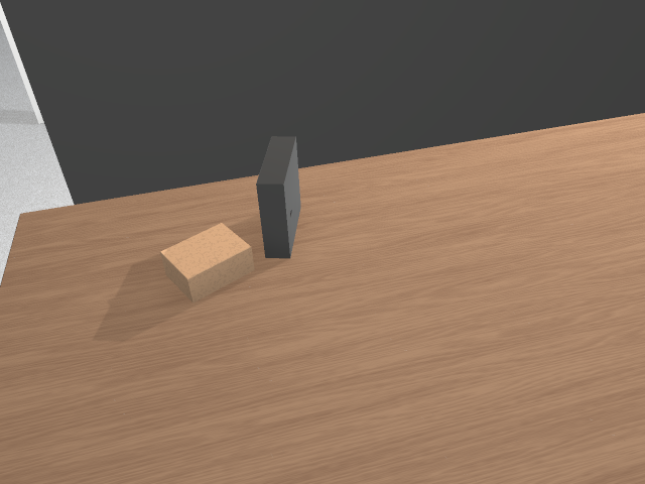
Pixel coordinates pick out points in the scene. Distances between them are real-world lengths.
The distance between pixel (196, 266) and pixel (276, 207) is 12.2 centimetres.
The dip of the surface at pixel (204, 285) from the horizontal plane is 90 degrees.
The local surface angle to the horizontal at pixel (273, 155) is 0 degrees.
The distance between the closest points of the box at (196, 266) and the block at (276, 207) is 2.5 centimetres.
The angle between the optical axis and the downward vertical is 52 degrees.
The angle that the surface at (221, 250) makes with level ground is 0 degrees.
